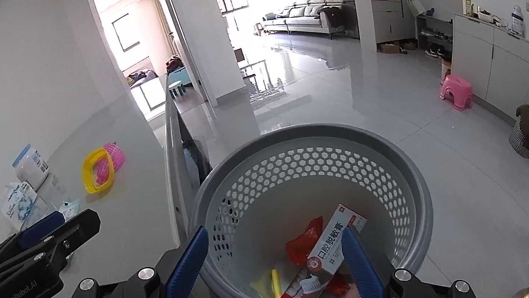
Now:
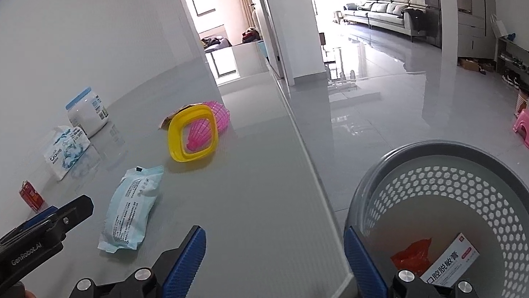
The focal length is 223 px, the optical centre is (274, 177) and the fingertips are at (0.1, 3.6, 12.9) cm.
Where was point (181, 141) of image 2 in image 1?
[92, 178]
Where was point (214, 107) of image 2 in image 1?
[109, 147]
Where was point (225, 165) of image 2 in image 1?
[126, 189]
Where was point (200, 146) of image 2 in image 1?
[105, 179]
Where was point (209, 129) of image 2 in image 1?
[108, 166]
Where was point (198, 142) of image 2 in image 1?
[103, 177]
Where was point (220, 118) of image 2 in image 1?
[115, 156]
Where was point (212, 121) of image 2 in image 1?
[109, 159]
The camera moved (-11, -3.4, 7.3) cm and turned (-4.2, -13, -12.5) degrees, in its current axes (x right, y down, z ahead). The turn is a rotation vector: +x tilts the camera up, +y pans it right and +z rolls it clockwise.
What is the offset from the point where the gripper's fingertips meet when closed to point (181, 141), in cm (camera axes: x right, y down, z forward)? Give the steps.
In image 1: (92, 178)
Lens distortion: too large to triangulate
Estimated depth ≈ 28.1 cm
Right of the camera ≈ -12.6 cm
Down from the camera ≈ -4.8 cm
From the fingertips = (right, down, depth) - fingertips = (-12.6, -4.8, 28.1) - (0.1, 3.6, 12.9) = (-12.7, -8.4, 15.2) cm
If I closed now, would that point be between the fingertips? no
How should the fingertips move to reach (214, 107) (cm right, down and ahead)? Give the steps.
In image 1: (109, 147)
Lens distortion: too large to triangulate
Estimated depth ≈ 28.5 cm
Right of the camera ≈ -8.2 cm
Down from the camera ≈ -9.5 cm
From the fingertips = (right, down, depth) - fingertips = (-8.2, -9.5, 28.5) - (0.1, 3.6, 12.9) = (-8.3, -13.1, 15.6) cm
If I closed now, would that point be between the fingertips? no
